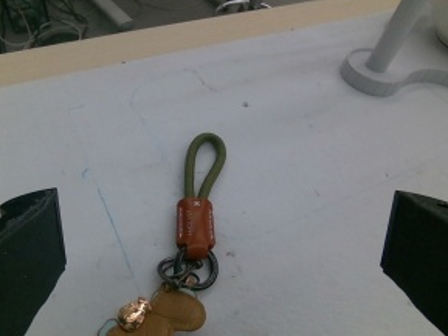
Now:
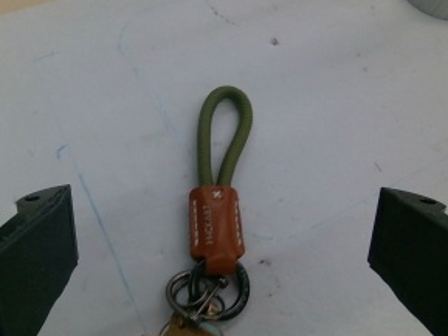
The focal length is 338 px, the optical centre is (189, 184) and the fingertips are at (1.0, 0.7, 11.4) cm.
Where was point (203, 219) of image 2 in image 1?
[186, 220]
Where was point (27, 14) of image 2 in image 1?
[65, 78]
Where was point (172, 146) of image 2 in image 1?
[166, 172]
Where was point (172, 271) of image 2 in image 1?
[163, 257]
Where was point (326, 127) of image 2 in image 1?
[280, 164]
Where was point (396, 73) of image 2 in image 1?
[333, 129]
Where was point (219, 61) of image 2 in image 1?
[203, 116]
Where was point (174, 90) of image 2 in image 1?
[169, 134]
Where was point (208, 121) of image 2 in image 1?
[193, 156]
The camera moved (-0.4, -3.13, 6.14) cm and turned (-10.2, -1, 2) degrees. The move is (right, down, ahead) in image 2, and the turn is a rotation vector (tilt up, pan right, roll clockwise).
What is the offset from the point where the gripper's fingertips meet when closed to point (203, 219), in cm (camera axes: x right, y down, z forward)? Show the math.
In image 1: (186, 220)
Lens distortion: small
With the camera's turn undone = (186, 220) rotated by (10.2, 1, -2) degrees = (192, 160)
Shift in y = 160 - 219 = -59 px
Pixels from centre = 160 - 184 = -24 px
Depth = (focal length * move down - pixels from centre * move ahead) / shift = (338 * (-3.13) - (-24) * 6.14) / (-59) = (-1057.94 - (-147.36)) / (-59) = -910.58 / (-59) = 15.4 cm
Right of the camera = (x - centre x) * depth / focal length = (203 - 189) * 15.4 / 338 = 0.6 cm
Down from the camera = (y - centre y) * depth / focal length = (219 - 184) * 15.4 / 338 = 1.6 cm
Offset = (right, down, depth) - fingertips = (0.6, 1.6, 15.4) - (1.0, 0.7, 11.4) = (-0.4, 0.9, 4.0) cm
Would the fingertips close on that exact spot? no
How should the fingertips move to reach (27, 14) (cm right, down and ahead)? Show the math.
In image 1: (65, 78)
Lens distortion: small
With the camera's turn undone = (65, 78) rotated by (10.2, 1, -2) degrees = (58, 13)
Shift in x = 58 - 27 = 31 px
Pixels from centre = 58 - 189 = -131 px
Depth = (focal length * move right - pixels from centre * move ahead) / shift = (338 * (-0.4) - (-131) * 6.14) / 31 = (-135.2 - (-804.34)) / 31 = 669.14 / 31 = 21.6 cm
Right of the camera ~ -10.5 cm
Down from the camera ~ -11.0 cm
Offset = (right, down, depth) - fingertips = (-10.5, -11.0, 21.6) - (1.0, 0.7, 11.4) = (-11.5, -11.7, 10.2) cm
Would the fingertips close on that exact spot? no
